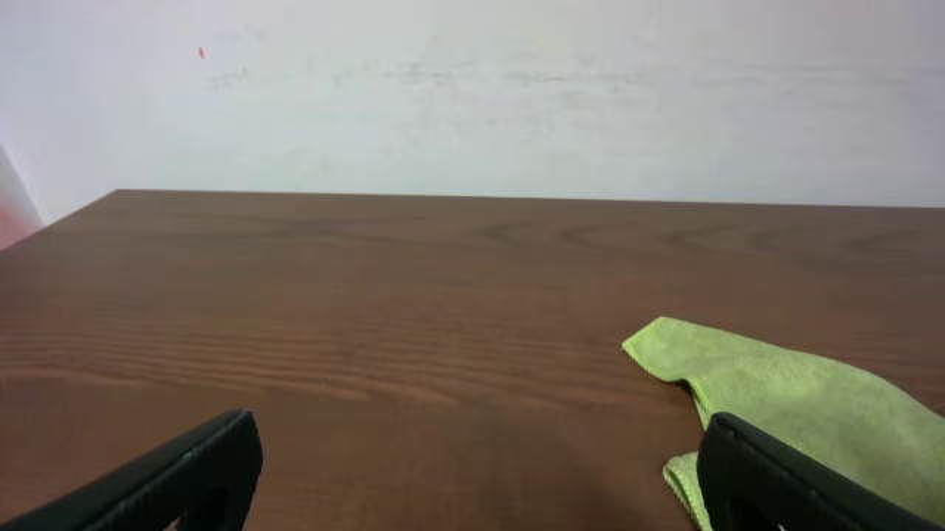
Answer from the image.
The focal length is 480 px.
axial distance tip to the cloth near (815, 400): 6.8 inches
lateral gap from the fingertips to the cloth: 8.9 inches to the right
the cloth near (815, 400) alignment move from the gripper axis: 8.9 inches to the right, 5.7 inches down
